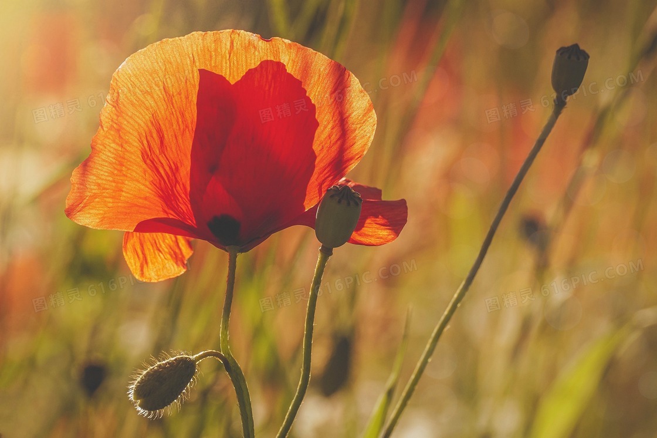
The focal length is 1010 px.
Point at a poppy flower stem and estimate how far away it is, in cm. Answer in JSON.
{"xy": [470, 275], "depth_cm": 24.4}
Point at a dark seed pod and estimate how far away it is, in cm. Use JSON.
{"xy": [163, 385], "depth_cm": 23.1}
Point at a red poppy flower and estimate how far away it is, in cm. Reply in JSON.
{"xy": [223, 148], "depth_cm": 24.8}
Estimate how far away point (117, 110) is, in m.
0.235
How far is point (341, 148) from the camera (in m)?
0.242
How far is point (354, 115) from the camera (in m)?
0.237
